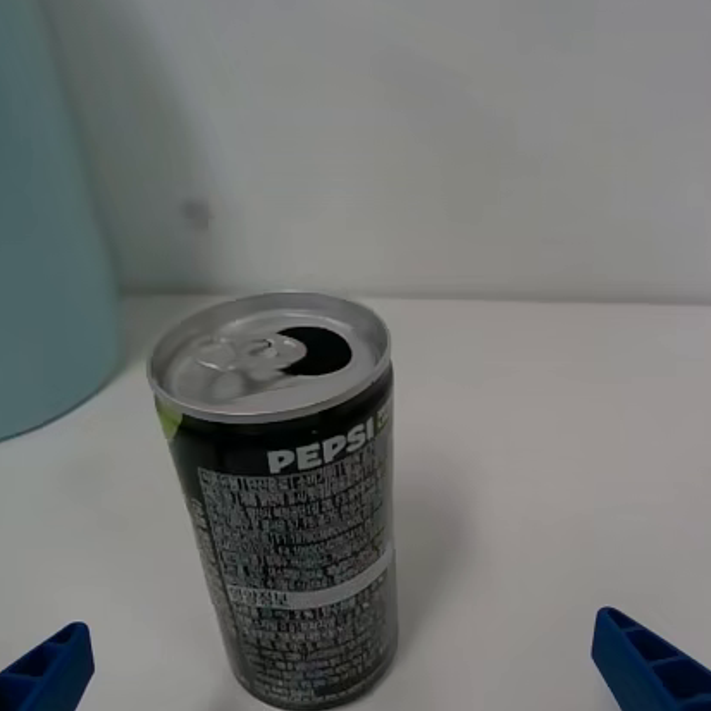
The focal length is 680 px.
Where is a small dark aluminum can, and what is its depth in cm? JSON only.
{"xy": [283, 496], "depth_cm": 13.9}
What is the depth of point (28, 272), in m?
0.289
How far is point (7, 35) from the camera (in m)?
0.254
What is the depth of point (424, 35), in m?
0.323
